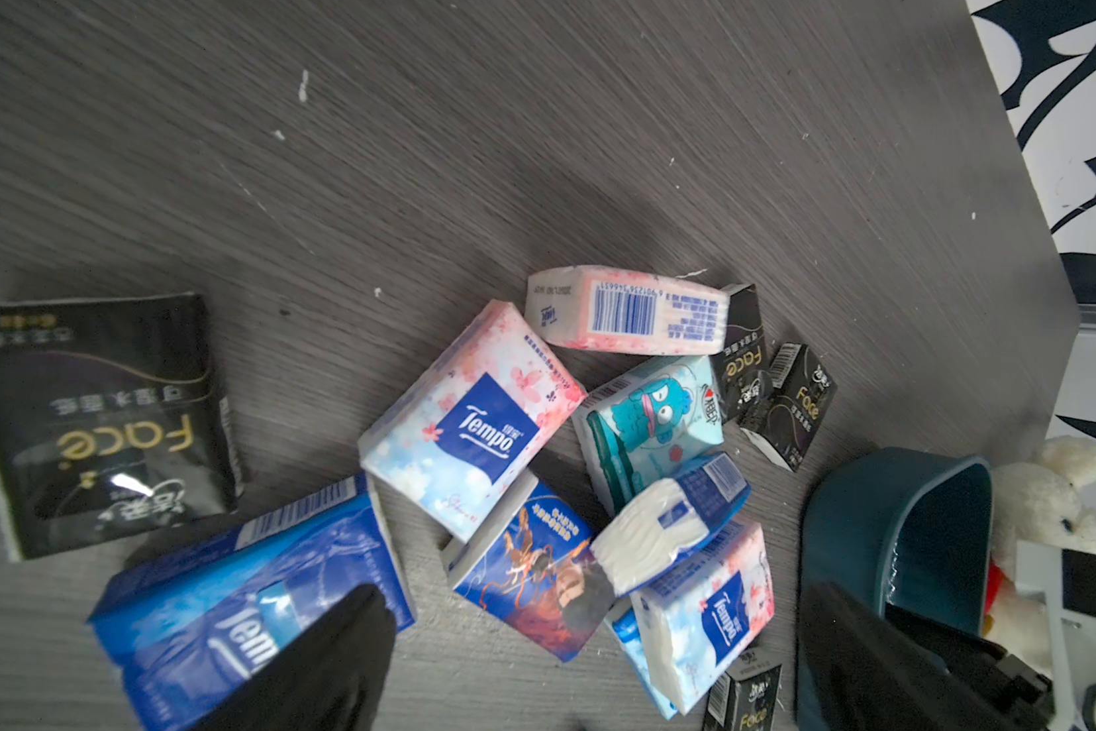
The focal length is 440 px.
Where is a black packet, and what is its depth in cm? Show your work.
Pixel: (93, 388)
Opposite edges: (71, 300), (125, 535)
Size in the image = √((125 − 71)² + (535 − 300)²) = 241 px
Actual size ≈ 6.1 cm
Depth = focal length × actual size ÷ size in the image = 440 × 6.1 ÷ 241 = 11.1 cm
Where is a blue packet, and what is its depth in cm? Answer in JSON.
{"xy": [199, 614], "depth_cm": 12.9}
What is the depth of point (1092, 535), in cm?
43.3
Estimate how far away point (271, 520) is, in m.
0.149
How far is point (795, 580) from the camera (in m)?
0.334
